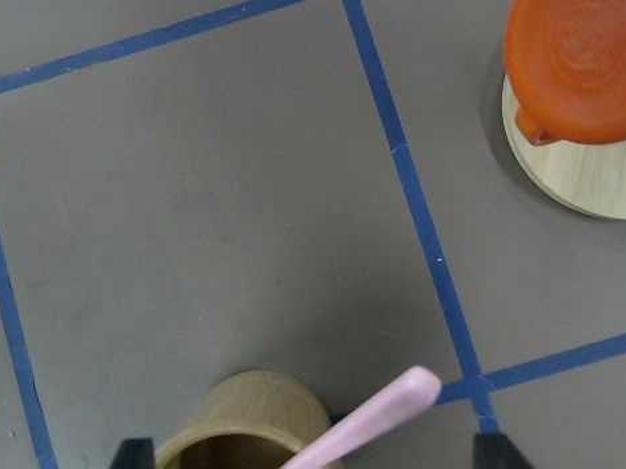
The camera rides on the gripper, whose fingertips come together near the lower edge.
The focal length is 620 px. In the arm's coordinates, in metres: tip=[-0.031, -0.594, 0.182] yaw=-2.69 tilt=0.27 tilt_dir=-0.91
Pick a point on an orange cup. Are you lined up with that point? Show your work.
Orange cup: pixel (598, 21)
Going straight down, the gripper lands at: (310, 440)
Error right in the image ≈ 0.092 m
Error up in the image ≈ 0.124 m
Image right, in the arm's axes = (cos(yaw), sin(yaw)) = (cos(-2.69), sin(-2.69)) = (-0.900, -0.436)
Image up, in the arm's axes = (-sin(yaw), cos(yaw)) = (0.436, -0.900)
Move = error right × image right + error up × image up = 0.092 × (-0.900, -0.436) + 0.124 × (0.436, -0.900) = (-0.029, -0.152) m
New position = tip + move = (-0.031, -0.594) + (-0.029, -0.152) = (-0.060, -0.746) m
Length of the move = √((-0.029)² + (-0.152)²) = 0.155 m
Lined up (within 0.02 m)? 0.155 ≥ 0.02, so no
